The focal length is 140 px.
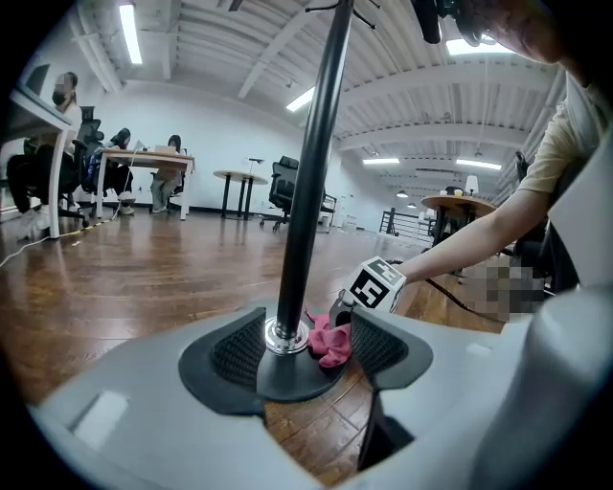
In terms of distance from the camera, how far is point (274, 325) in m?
0.29

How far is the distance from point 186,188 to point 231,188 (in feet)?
5.26

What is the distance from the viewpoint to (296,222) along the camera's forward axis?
0.22 metres

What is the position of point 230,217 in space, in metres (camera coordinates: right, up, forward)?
(-1.316, 0.395, 2.233)

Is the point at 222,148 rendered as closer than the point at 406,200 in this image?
Yes

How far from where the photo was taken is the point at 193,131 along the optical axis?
189.1 cm

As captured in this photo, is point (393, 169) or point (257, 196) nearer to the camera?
point (257, 196)

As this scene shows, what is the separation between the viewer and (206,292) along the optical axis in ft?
1.25

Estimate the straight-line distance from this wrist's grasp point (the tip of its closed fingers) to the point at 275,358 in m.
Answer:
0.21

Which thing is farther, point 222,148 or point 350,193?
point 350,193

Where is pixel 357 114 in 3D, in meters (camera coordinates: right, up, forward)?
(1.136, 2.980, 2.654)

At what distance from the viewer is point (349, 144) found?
3.78 metres

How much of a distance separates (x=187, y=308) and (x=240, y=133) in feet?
11.34

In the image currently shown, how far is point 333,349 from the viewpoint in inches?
9.12

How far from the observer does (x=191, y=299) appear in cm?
33.4

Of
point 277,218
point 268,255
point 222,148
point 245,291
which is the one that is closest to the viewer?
point 245,291

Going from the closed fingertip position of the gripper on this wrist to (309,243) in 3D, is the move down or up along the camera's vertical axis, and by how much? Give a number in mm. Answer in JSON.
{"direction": "up", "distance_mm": 50}

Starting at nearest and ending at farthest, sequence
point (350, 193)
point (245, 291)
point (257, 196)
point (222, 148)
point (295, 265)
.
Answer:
point (295, 265), point (245, 291), point (222, 148), point (257, 196), point (350, 193)

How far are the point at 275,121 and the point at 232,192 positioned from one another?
200.7 centimetres

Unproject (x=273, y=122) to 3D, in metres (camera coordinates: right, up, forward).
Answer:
(-0.840, 2.814, 2.794)

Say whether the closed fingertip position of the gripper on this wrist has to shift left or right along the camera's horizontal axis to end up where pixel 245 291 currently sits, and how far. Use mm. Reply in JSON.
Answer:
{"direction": "left", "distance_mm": 218}

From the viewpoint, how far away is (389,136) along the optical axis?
2869mm

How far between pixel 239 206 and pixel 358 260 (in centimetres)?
244.4

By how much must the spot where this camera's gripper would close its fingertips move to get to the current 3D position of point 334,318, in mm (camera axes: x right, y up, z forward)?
(44, -104, 164)

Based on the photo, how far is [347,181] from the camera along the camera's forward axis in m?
4.96

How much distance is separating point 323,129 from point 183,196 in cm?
183.4

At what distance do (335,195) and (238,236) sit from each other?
398.6 cm
